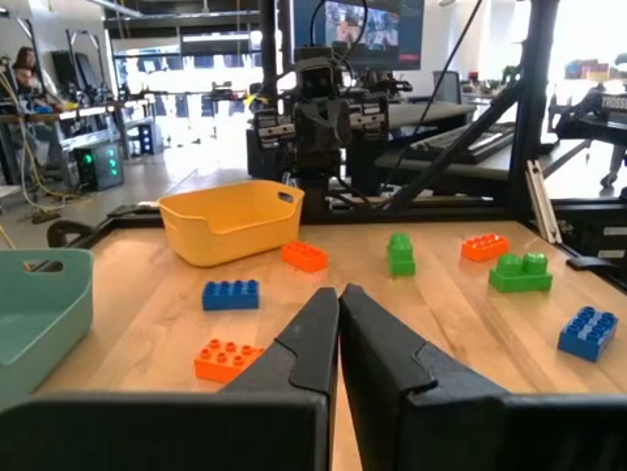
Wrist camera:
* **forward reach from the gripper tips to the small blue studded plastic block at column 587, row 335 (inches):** 9.0
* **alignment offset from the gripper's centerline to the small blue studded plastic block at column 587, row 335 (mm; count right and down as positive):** 247, 153
